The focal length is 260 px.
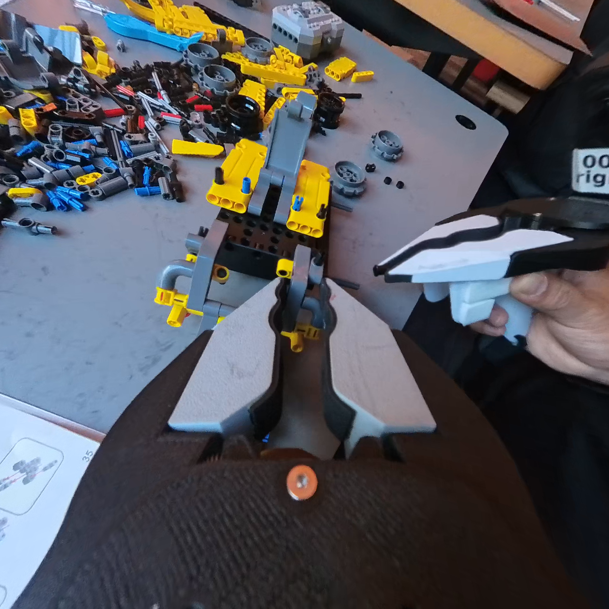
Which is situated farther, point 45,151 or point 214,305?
point 45,151

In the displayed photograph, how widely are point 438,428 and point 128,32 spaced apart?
0.420 meters

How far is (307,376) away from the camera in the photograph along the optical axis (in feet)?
0.514

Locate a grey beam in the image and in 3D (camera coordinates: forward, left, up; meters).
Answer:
[301, 272], at (0.134, 0.002, 0.017)

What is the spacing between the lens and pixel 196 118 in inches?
9.14

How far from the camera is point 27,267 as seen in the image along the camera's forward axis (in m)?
0.144

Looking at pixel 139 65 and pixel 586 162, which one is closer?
pixel 586 162

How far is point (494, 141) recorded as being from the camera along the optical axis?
14.77 inches

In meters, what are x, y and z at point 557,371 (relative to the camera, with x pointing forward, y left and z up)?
(0.215, -0.212, -0.056)

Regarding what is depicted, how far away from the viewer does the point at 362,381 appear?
75mm

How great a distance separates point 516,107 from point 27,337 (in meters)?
0.705

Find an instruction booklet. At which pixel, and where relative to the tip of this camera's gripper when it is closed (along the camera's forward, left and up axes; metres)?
[29,477], offset (-0.046, 0.115, -0.087)

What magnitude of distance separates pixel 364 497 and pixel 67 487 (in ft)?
0.439

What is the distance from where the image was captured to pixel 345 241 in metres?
0.214

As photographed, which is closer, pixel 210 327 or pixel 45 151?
pixel 210 327

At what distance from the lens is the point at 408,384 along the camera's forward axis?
0.074 meters

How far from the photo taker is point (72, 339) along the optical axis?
0.134 meters

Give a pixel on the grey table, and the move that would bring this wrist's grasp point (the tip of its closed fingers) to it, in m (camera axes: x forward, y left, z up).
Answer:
(82, 313), offset (-0.012, 0.121, -0.020)

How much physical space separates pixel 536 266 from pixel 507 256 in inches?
0.72

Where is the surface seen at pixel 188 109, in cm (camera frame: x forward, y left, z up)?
(23.6, 10.7, 18.0)
